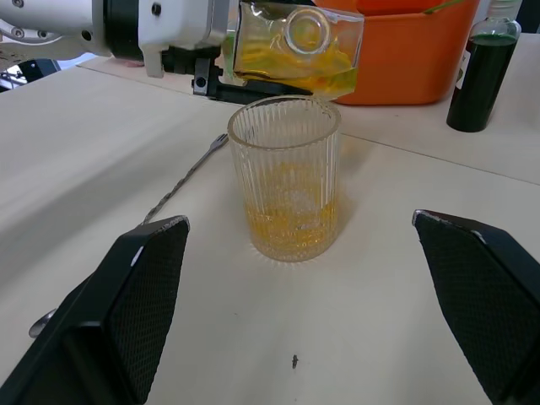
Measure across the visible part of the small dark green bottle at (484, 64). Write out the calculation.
Physical size: about 3.9 cm
Opposite edges: (464, 57), (505, 72)
Size in the image = sqrt((505 - 464)^2 + (72 - 57)^2) = 44 px
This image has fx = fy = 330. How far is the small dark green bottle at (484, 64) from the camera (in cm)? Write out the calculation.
Distance from the camera = focal length * physical size / size in the image = 330 * 3.9 / 44 = 29.2 cm
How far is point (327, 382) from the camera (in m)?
0.171
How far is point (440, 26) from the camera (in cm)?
31.9
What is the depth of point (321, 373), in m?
0.175
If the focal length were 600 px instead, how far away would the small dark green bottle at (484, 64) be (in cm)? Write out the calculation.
Distance from the camera = focal length * physical size / size in the image = 600 * 3.9 / 44 = 53.2 cm
